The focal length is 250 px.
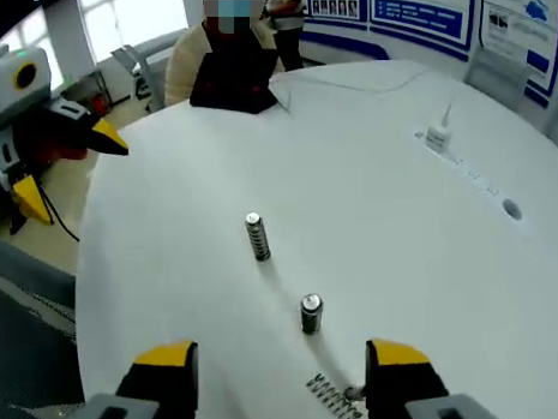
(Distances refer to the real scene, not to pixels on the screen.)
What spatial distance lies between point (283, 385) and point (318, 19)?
12.241 ft

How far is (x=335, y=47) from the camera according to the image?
2.73 metres

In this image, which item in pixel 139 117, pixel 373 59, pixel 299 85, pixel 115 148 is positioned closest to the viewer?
pixel 115 148

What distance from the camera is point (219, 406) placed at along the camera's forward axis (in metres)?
0.15

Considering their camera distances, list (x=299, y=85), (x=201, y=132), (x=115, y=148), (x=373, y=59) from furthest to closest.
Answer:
(x=373, y=59) → (x=299, y=85) → (x=201, y=132) → (x=115, y=148)

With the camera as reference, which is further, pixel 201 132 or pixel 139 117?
pixel 139 117

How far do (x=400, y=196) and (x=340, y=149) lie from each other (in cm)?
12.4

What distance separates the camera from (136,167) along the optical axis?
40.6 centimetres

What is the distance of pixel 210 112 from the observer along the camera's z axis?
525 millimetres

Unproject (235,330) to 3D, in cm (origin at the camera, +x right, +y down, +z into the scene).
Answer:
(-3.8, 10.5, 19.9)

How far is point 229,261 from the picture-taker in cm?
25.1

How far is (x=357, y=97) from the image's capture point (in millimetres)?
514

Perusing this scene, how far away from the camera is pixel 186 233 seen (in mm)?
283

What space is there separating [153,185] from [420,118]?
52.0 centimetres

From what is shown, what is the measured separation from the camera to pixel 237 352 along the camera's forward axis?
0.609 feet

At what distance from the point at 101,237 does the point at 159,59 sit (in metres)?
0.98

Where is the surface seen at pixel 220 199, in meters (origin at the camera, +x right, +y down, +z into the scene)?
(-0.075, -0.013, 0.318)

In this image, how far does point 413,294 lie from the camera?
0.20 m

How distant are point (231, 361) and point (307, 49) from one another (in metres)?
4.02

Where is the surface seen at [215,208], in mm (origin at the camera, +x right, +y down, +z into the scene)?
(-79, -2, 308)

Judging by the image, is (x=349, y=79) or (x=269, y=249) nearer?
(x=269, y=249)

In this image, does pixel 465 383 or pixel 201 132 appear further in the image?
pixel 201 132

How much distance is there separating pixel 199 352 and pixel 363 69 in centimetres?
84.4
